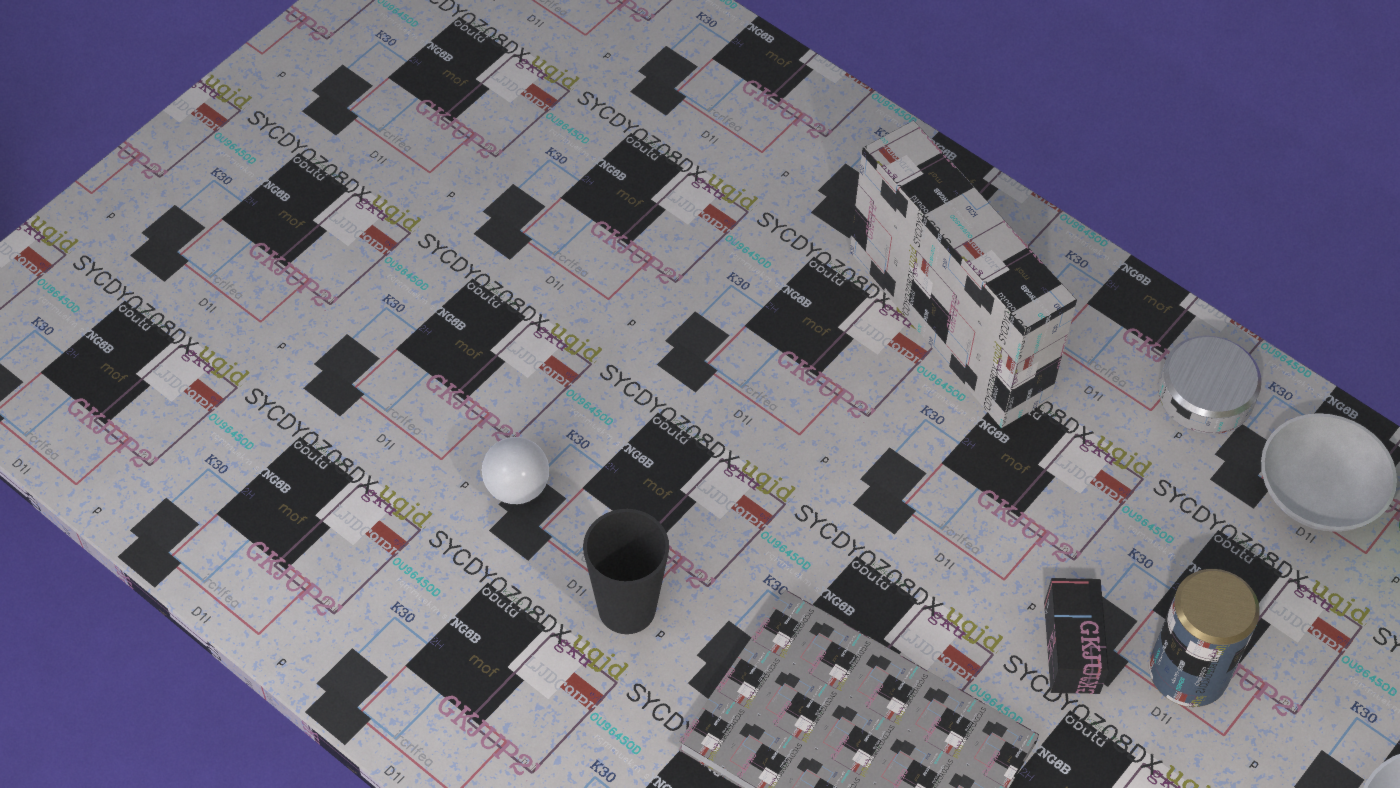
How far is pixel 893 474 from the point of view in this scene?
2.073 m

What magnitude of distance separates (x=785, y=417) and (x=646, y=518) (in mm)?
226

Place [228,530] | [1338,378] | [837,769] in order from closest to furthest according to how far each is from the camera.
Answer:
[837,769]
[228,530]
[1338,378]

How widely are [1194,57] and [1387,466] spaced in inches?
46.50

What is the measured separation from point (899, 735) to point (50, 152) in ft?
5.119

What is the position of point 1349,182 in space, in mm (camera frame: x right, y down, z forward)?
(812, -264, 3019)

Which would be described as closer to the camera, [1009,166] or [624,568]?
[624,568]

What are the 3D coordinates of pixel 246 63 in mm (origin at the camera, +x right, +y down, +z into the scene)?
(-432, -315, 2301)

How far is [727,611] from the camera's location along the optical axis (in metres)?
2.000

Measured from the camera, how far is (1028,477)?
6.803 ft

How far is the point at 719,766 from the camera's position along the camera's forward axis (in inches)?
75.30

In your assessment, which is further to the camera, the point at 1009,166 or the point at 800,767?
the point at 1009,166

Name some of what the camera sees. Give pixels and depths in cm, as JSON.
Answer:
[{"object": "book", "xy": [846, 715], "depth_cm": 193.2}, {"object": "box", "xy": [960, 273], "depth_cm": 202.1}]

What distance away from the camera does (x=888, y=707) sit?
1937 mm

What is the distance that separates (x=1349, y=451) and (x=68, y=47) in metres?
1.776

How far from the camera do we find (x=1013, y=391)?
80.81 inches

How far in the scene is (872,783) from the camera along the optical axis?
1.901 metres

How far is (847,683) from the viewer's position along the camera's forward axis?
76.66 inches
